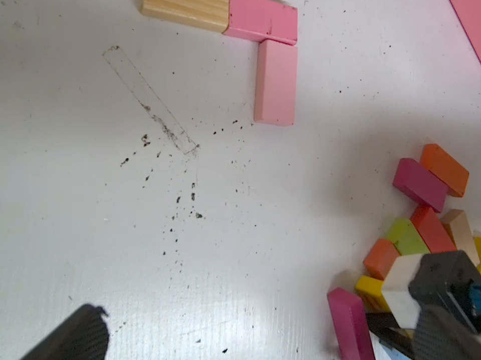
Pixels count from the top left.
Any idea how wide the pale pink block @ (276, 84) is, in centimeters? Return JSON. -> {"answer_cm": 3.2}
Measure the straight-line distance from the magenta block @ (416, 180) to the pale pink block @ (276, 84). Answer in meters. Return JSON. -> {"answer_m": 0.172}
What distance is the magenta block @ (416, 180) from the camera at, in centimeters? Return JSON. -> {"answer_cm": 32.6}
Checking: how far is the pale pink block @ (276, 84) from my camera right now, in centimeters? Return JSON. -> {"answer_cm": 26.1}
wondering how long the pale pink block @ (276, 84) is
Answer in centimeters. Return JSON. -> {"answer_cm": 6.2}
